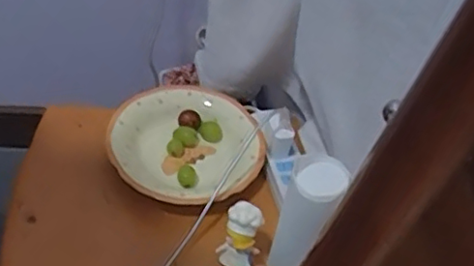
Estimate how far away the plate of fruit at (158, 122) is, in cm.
81.3
